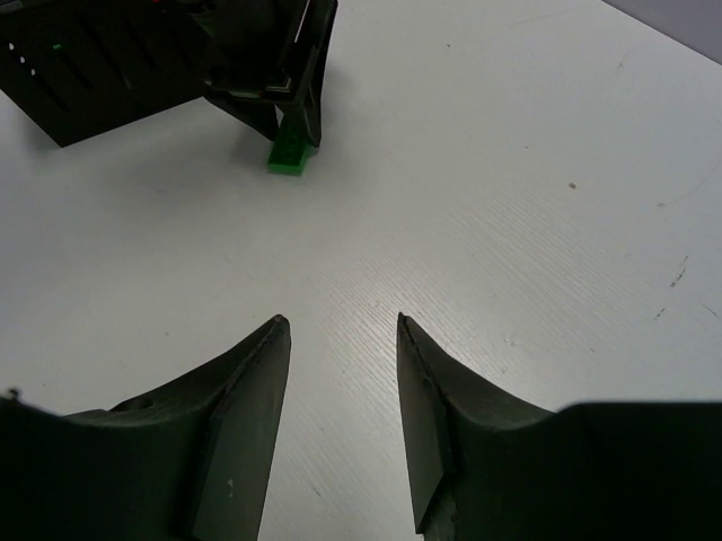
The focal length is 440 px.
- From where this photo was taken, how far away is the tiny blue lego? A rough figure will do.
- I can't see the tiny blue lego here.
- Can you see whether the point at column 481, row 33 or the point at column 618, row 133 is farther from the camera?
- The point at column 481, row 33 is the farther one.
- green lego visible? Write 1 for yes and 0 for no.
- 1
